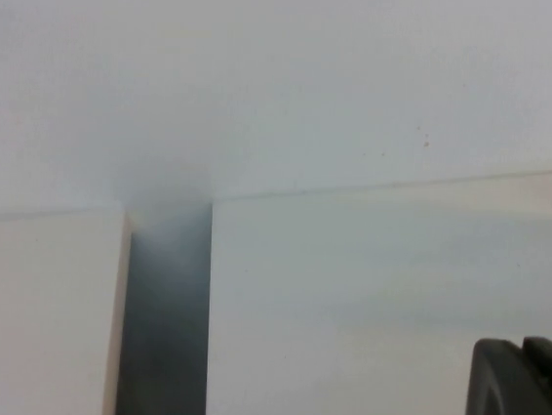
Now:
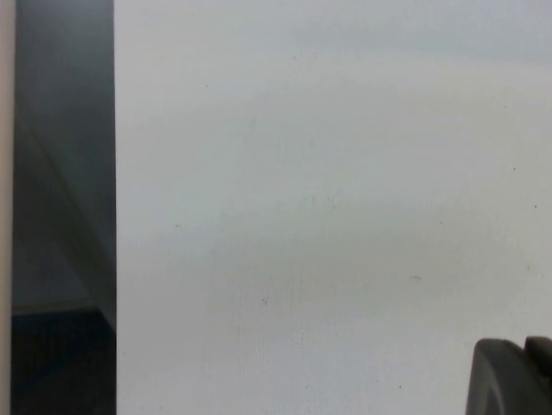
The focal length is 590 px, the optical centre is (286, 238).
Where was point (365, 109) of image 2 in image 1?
[416, 382]
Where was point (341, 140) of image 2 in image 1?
[396, 411]
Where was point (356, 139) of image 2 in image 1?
[409, 411]
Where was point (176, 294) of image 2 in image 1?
out of view
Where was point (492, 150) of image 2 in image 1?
out of view
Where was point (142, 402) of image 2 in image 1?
out of view
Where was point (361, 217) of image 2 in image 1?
out of view
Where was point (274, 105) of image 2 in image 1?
[334, 377]
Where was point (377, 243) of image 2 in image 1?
out of view
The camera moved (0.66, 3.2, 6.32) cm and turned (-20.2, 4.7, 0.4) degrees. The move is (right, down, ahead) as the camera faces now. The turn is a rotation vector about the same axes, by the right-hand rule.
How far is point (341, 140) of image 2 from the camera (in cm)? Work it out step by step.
Match in image 1: (396, 411)
Lens distortion: small
With the camera's turn undone = (396, 411) rotated by (20.2, -4.7, -0.4) degrees = (343, 197)
Parallax in y = 197 - 140 = 57 px
Pixels from centre = 197 - 238 = -41 px
Depth = (focal length * move down - pixels from centre * move ahead) / parallax = (590 * 3.2 - (-41) * 6.32) / 57 = (1888 - (-259.12)) / 57 = 2147.12 / 57 = 37.7 cm
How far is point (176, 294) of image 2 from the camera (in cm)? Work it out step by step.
Match in image 1: out of view, so can't triangulate
Depth: about 33.1 cm
